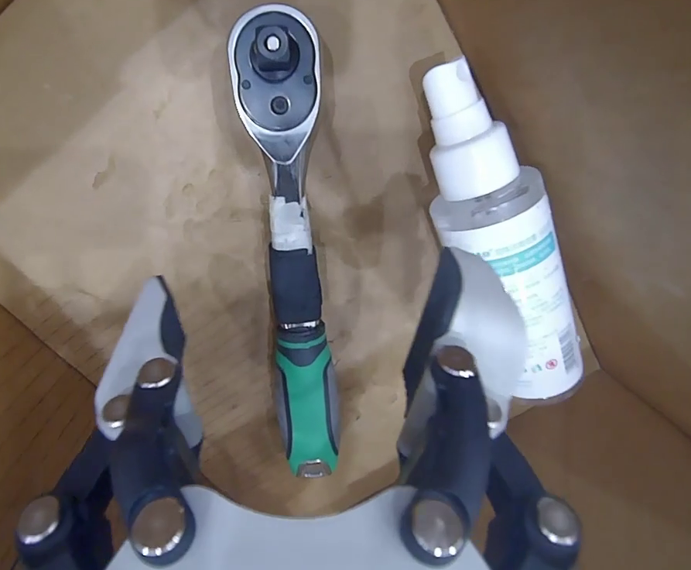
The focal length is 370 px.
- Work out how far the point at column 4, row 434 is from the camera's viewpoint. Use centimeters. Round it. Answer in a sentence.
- From where the picture was taken, the point at column 4, row 434 is about 12 centimeters away.
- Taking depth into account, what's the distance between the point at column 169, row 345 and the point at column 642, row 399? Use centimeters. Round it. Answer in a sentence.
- The distance of the point at column 169, row 345 from the point at column 642, row 399 is about 21 centimeters.
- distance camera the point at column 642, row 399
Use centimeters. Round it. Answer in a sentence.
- From the viewpoint of this photo, the point at column 642, row 399 is 18 centimeters away.
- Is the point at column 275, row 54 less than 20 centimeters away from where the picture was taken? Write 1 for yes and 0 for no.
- 1
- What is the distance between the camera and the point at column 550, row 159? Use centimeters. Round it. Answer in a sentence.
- The point at column 550, row 159 is at a depth of 13 centimeters.
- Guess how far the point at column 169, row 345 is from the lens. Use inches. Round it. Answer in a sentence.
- In camera coordinates, the point at column 169, row 345 has a depth of 4 inches.
